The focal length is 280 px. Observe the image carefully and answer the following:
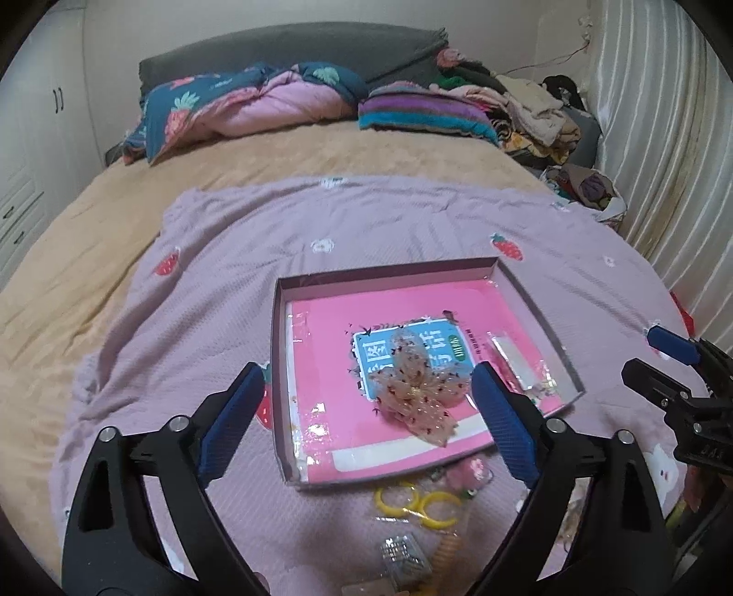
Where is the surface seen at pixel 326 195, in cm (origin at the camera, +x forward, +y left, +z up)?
(52.2, 7.6, 18.8)

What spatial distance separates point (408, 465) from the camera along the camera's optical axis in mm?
212

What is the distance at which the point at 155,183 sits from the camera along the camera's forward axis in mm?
681

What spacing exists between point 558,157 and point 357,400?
1951mm

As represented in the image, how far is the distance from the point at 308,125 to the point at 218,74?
1.845 ft

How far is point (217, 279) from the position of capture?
347mm

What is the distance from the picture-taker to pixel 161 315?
29.6 centimetres

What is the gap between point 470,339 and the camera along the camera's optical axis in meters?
0.311

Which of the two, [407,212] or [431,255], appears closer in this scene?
[431,255]

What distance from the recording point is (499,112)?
4.109ft

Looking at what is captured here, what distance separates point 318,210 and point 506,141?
4.738ft

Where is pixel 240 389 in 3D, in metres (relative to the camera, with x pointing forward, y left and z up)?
(0.089, 0.045, -0.035)

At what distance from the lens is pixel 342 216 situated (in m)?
0.476

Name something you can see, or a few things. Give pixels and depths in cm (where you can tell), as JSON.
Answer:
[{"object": "tan sheet", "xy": [69, 257]}, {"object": "lilac blanket", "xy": [367, 220], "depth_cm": 46.9}, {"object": "silver packet", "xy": [406, 557]}, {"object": "small clear packet", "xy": [516, 362]}, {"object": "curtain", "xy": [664, 138]}, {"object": "shallow box", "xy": [280, 358], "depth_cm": 26.7}]

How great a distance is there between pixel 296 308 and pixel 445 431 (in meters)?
0.219

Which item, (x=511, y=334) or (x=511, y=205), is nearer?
(x=511, y=334)

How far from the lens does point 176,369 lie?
0.258 meters

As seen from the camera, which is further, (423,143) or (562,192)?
(562,192)
